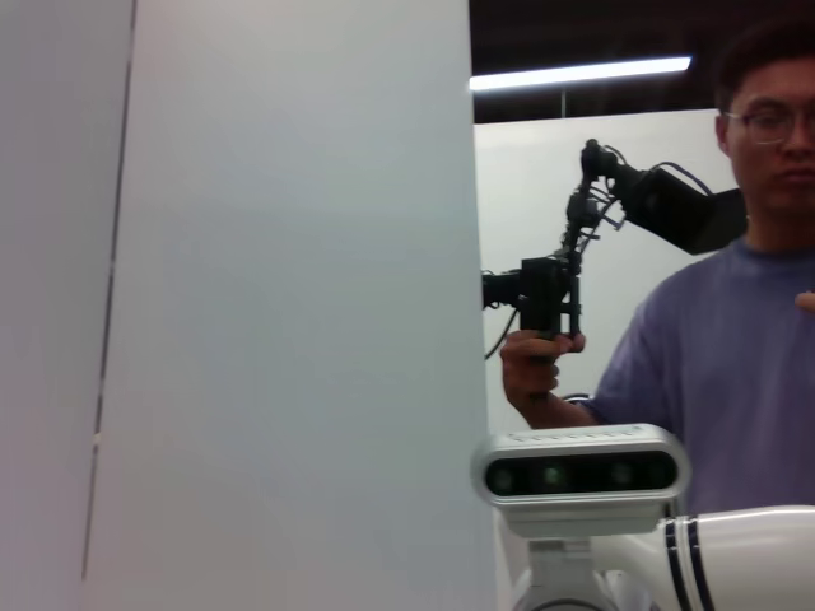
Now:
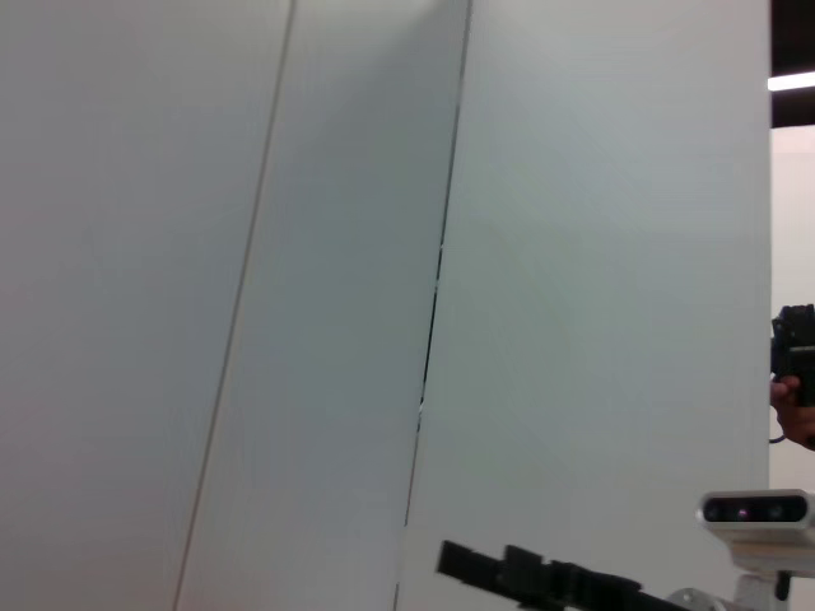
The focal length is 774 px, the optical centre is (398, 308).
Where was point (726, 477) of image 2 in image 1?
[451, 481]
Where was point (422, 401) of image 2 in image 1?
[97, 431]
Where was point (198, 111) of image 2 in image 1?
out of view
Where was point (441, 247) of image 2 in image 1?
[115, 236]
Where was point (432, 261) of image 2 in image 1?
[103, 254]
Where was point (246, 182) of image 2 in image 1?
out of view
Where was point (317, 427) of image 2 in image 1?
out of view
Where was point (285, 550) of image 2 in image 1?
out of view
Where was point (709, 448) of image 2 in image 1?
[433, 451]
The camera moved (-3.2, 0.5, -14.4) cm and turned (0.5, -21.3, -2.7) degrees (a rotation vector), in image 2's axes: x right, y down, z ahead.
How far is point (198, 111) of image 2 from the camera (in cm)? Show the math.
Match in image 1: out of view, so can't triangulate
Depth by eye ≈ 58.4 cm
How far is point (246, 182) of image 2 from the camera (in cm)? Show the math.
Match in image 1: out of view, so can't triangulate
Depth by eye ≈ 64.0 cm
